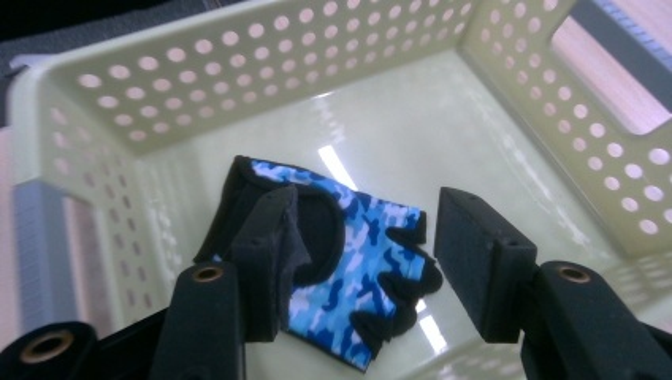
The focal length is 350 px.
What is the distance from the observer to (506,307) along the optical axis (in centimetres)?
7.5

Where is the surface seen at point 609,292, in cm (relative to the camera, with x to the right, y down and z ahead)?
(4.9, 1.8, 6.2)

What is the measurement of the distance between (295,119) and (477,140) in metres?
0.130

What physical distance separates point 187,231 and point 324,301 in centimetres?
9.7

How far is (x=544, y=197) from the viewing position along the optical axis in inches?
8.87

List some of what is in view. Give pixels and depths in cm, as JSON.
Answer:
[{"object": "basket", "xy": [238, 72], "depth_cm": 21.0}, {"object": "blue glove", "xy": [333, 254], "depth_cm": 18.2}]

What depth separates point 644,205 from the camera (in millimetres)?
192

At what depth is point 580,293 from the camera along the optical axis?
0.200 ft

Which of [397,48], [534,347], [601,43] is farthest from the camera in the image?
[397,48]

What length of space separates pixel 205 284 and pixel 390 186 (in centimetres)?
17.6

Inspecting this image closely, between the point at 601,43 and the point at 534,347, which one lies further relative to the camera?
the point at 601,43

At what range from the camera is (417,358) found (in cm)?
18.6

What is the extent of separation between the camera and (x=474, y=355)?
0.174 m

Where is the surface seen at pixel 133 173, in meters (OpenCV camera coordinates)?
(-0.132, -0.011, 0.225)

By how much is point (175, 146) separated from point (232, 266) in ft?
0.641

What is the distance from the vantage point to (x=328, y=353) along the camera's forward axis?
6.86 inches

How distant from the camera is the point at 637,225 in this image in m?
0.199
